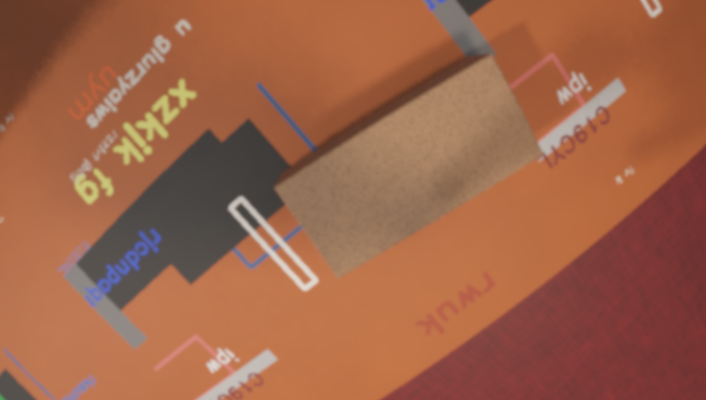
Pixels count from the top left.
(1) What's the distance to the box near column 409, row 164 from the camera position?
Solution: 22.1 centimetres
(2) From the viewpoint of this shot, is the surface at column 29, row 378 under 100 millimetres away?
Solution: No
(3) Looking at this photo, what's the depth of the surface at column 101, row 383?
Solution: 28.5 centimetres
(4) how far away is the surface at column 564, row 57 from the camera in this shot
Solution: 24.4 centimetres
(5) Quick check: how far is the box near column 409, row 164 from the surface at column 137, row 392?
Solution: 23.2 centimetres
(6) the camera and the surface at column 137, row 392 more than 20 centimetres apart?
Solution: Yes
